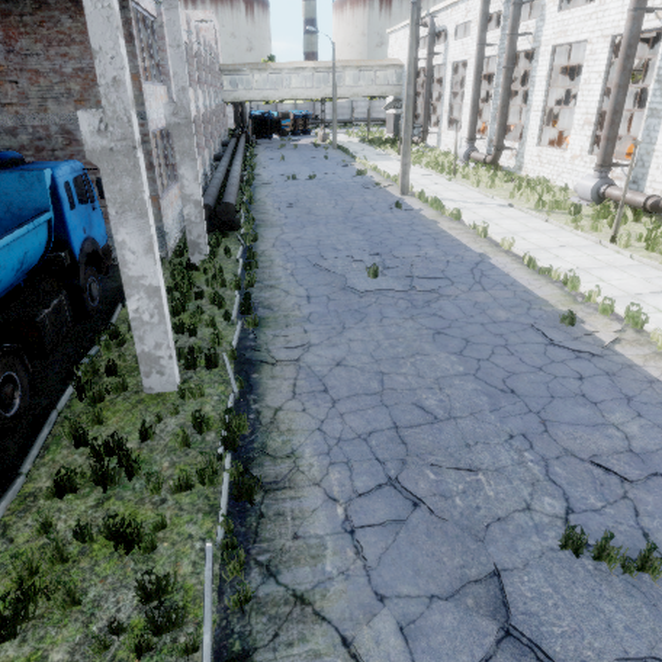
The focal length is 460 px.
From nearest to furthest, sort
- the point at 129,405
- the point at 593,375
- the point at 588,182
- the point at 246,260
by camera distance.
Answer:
the point at 129,405, the point at 593,375, the point at 246,260, the point at 588,182

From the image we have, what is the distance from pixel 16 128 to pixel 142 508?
1241 centimetres

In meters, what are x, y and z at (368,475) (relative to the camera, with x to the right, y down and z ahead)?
(0.50, 2.00, 6.76)

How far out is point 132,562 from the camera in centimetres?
556

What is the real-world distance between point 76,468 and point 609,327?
35.3 ft

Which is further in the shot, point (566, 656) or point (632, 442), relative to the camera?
point (632, 442)

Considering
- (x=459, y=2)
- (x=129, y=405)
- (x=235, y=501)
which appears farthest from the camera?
(x=459, y=2)

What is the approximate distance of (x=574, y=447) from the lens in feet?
24.1

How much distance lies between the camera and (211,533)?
5925 mm

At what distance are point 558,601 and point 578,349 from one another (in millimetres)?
5850

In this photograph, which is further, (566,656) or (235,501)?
(235,501)

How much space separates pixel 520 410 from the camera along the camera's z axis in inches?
320

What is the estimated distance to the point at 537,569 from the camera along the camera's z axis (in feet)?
18.2

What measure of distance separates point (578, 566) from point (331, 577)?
2.77m

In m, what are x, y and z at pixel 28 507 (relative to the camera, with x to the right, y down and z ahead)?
(-4.09, 2.36, 6.22)

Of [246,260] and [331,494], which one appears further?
[246,260]

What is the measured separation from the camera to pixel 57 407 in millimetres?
7907

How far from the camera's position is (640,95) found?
4054 cm

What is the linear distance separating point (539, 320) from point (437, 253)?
5215 millimetres

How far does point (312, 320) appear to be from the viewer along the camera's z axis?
11146mm

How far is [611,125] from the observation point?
1959 centimetres

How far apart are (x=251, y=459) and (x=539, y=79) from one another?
91.1ft

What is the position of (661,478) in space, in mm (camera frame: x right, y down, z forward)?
(4488, 1977, 6828)
